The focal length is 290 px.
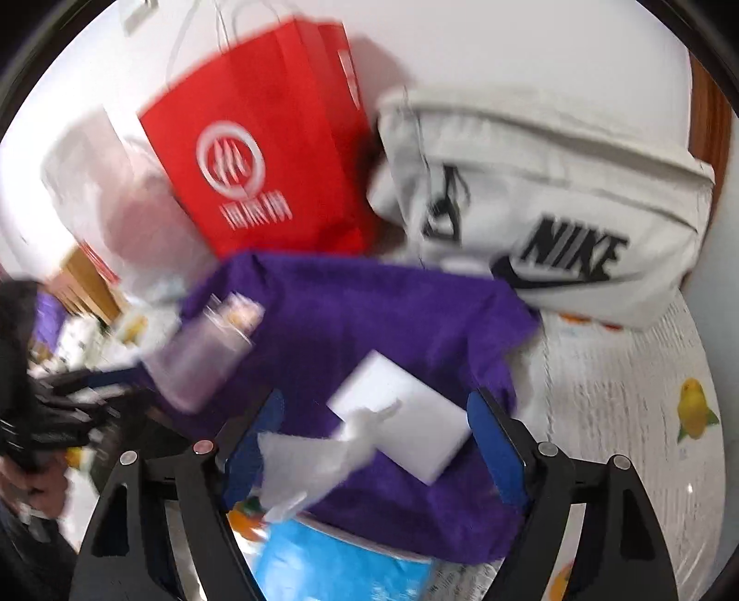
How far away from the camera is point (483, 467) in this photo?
5.37 inches

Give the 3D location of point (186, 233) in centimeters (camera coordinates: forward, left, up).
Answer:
(32.7, 26.9, 11.4)

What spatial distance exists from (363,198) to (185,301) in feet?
0.79

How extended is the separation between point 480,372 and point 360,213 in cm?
19.4

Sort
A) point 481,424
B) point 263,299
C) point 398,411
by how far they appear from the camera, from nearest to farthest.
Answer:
1. point 481,424
2. point 398,411
3. point 263,299

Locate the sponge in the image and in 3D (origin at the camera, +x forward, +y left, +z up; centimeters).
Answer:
(406,416), at (16.0, -1.8, -6.0)

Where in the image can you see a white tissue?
(314, 463)

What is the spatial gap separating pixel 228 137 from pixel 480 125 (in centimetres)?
22.5

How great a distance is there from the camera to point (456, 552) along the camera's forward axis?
0.11 m

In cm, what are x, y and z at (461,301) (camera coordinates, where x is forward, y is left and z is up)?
(22.7, -7.0, 1.1)

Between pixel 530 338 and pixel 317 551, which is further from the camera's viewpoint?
pixel 530 338

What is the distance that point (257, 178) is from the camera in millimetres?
245

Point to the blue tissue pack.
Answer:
(342, 564)

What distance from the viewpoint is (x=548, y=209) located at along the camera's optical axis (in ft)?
0.54

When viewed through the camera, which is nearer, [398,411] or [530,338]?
[398,411]

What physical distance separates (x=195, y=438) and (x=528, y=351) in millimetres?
282

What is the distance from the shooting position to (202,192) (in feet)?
0.87

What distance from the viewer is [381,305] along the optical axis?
0.872 feet

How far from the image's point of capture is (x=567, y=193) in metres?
0.16

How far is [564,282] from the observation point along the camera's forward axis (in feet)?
0.62
